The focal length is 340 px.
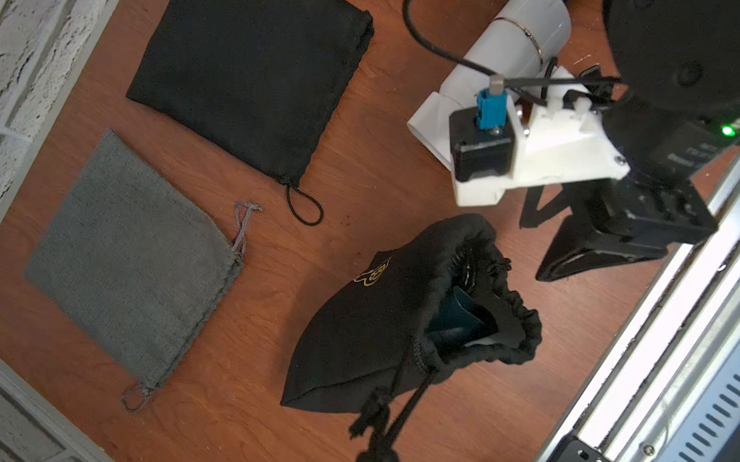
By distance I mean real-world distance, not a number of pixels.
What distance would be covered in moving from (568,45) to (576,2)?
0.141 feet

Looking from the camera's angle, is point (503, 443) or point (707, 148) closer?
point (707, 148)

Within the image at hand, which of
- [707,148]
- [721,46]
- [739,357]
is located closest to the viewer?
[721,46]

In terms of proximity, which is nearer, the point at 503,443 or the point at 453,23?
the point at 503,443

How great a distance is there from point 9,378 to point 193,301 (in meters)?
0.299

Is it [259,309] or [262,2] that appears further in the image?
[262,2]

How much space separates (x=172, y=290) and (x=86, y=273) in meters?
0.126

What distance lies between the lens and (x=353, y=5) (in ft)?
1.328

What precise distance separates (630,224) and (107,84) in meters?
0.582

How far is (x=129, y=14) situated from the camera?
475 mm

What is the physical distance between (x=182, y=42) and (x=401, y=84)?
0.879 feet

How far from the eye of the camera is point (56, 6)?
0.463 m

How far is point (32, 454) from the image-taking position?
1.347 feet

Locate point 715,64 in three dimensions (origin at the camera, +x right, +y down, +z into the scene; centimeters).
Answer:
(11.2, -5.0, 11.3)

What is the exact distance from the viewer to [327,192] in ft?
1.312

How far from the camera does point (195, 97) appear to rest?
1.396 ft

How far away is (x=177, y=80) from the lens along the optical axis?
432 mm

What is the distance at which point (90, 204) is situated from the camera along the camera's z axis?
44.4 cm

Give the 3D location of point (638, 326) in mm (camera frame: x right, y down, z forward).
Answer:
(278, 94, 336)

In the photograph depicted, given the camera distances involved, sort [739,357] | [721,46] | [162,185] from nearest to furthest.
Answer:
[721,46] < [739,357] < [162,185]

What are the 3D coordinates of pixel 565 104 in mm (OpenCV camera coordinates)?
(114, -68, 203)

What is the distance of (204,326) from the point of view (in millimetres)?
405

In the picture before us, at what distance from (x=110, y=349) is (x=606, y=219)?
513mm
